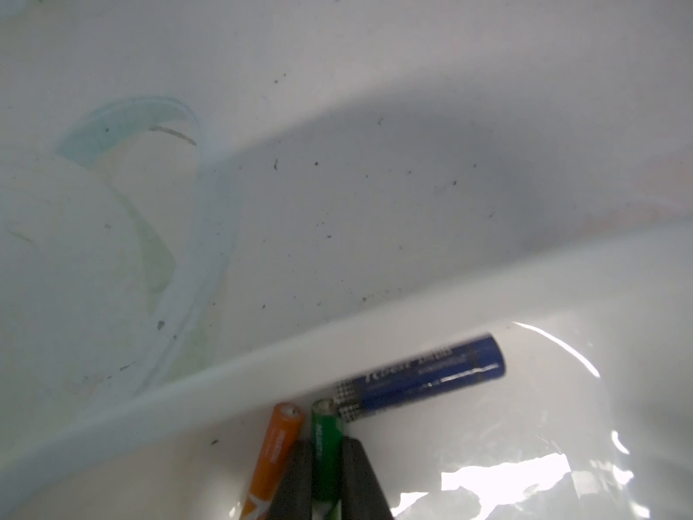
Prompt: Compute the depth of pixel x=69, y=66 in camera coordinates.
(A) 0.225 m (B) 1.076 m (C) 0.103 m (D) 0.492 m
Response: C

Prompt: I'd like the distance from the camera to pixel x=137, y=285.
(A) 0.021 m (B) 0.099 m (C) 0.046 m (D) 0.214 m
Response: B

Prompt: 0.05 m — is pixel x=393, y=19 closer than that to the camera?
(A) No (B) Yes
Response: A

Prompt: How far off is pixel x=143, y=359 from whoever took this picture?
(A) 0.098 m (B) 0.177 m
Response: A

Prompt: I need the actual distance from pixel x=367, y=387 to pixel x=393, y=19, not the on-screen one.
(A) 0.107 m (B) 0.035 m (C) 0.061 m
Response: A

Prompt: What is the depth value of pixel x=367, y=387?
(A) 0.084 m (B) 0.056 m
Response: A

